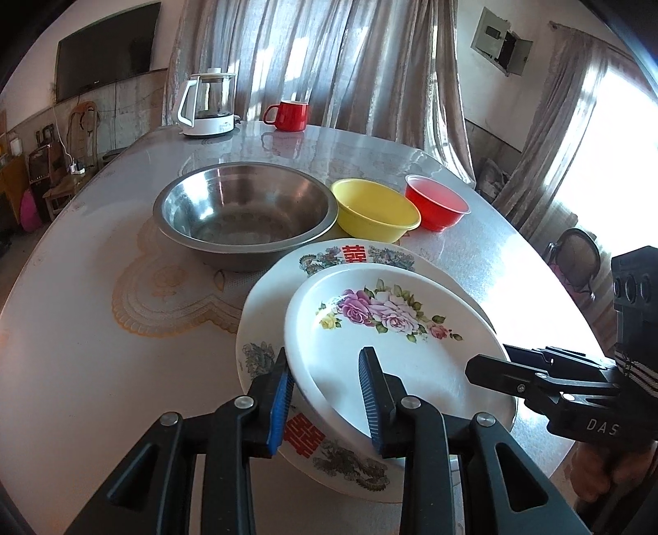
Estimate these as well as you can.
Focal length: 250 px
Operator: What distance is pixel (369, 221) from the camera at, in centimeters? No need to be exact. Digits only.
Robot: 25
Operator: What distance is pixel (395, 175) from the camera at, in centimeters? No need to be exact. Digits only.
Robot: 50
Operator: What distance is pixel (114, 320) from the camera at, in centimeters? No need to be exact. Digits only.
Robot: 15
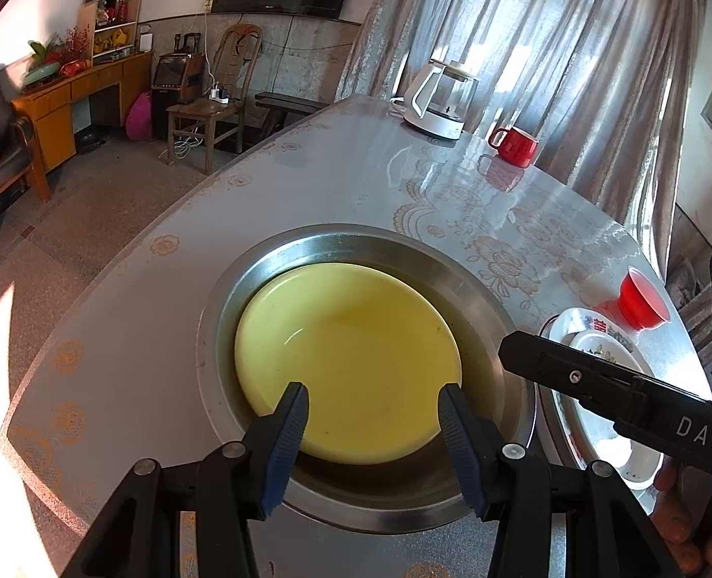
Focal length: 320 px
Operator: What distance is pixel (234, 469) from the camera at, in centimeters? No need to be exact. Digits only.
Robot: 7
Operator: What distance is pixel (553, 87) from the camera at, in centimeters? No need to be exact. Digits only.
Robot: 124
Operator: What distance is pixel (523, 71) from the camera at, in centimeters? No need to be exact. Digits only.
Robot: 126
